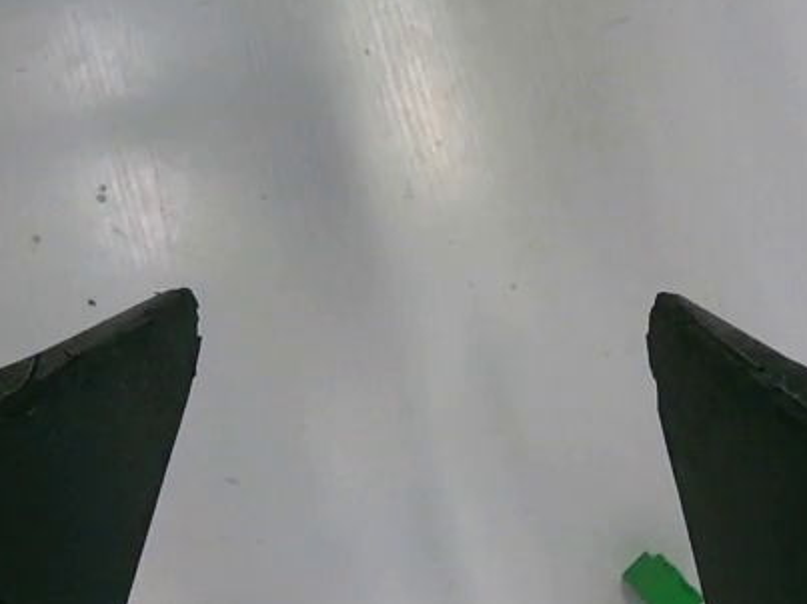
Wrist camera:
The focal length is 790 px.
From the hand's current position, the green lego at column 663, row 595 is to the right.
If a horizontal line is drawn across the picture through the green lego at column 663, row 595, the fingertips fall above it.
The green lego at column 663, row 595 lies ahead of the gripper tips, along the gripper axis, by 2.4 cm.
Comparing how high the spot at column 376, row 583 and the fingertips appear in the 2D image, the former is lower.
